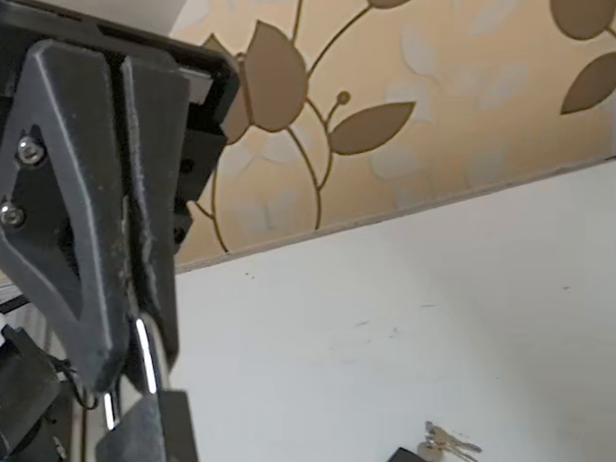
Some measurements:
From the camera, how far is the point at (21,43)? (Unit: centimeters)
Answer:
14.4cm
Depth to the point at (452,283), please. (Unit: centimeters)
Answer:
72.3cm
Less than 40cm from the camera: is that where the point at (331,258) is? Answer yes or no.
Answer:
no
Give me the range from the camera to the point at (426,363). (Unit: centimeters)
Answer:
64.0cm
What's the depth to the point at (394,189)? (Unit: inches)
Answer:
35.0in
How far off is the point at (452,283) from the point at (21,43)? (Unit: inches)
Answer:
24.6in
